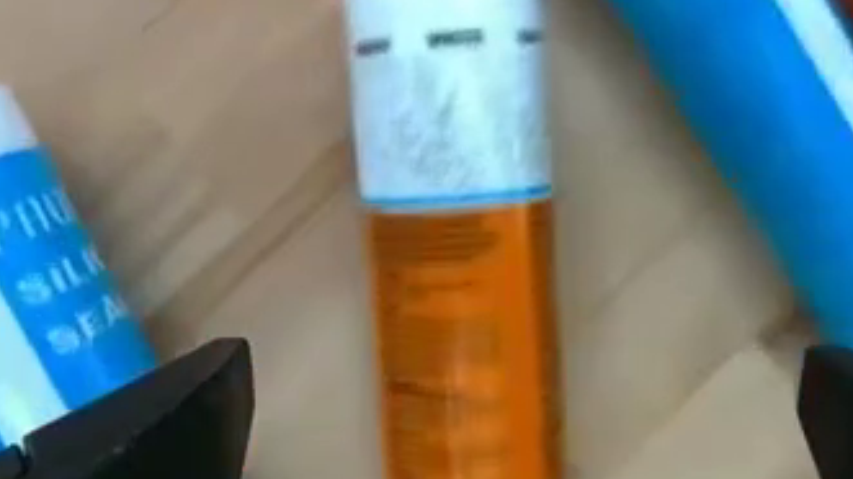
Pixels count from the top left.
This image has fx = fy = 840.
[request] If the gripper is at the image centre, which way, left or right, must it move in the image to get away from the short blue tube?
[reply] right
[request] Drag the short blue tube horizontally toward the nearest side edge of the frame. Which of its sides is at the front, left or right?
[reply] left
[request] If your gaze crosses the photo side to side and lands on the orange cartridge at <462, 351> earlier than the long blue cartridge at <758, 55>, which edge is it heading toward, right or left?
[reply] right
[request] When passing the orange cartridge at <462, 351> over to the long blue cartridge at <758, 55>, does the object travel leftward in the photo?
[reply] no
